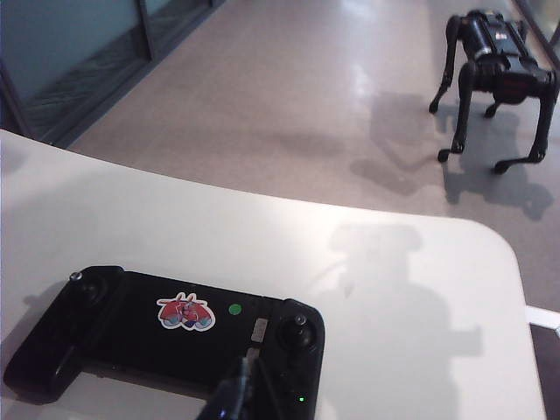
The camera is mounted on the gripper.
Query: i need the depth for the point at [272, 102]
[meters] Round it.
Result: 2.0 meters
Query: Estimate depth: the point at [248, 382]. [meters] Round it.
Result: 0.1 meters
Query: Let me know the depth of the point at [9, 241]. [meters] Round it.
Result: 0.4 meters
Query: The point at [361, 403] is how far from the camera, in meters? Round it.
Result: 0.3 meters
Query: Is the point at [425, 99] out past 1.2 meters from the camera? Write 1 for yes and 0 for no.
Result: 1
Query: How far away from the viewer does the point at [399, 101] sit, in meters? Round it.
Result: 2.0 meters
